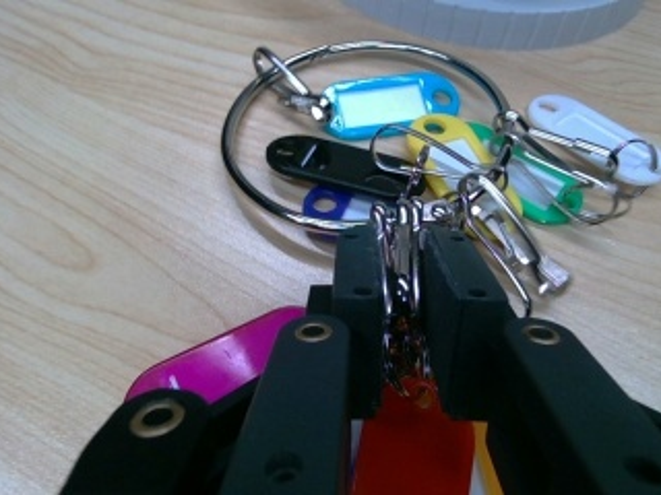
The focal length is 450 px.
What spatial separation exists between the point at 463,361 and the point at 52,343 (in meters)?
0.096

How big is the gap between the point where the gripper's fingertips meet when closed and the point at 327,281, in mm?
19

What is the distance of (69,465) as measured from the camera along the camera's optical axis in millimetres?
97

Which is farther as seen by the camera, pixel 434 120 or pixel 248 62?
pixel 248 62

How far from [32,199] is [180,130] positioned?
0.149 feet

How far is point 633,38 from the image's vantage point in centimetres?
17.3

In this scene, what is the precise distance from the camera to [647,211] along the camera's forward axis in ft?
0.423

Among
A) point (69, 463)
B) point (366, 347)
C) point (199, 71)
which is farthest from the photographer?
point (199, 71)

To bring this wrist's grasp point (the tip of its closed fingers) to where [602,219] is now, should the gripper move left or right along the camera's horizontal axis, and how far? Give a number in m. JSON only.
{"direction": "right", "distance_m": 0.062}

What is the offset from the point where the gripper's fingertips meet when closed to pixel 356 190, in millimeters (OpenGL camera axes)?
(-10, 21, -3)

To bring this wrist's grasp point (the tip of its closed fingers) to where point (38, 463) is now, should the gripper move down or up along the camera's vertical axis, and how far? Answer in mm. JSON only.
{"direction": "down", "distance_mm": 39}

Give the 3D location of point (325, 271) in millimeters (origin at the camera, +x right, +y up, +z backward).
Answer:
(-1, -6, -119)

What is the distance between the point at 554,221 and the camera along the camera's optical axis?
125mm

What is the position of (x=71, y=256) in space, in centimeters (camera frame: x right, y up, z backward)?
(-6.8, -0.2, -12.3)

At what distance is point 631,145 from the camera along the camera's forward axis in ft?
0.452

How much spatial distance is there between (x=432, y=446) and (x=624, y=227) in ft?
0.310

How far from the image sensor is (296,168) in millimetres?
130

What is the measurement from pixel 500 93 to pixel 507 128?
0.030 metres

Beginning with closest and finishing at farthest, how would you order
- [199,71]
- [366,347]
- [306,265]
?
[366,347]
[306,265]
[199,71]

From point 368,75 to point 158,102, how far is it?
0.072 metres

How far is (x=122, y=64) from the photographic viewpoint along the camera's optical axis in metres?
0.161

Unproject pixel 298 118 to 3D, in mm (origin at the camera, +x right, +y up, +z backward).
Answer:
(-10, 42, -148)

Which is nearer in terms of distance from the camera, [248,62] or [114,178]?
[114,178]

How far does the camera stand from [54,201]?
0.132m

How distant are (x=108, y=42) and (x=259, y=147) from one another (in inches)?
3.04

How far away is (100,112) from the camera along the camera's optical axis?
149 mm

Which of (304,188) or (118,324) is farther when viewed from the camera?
(304,188)
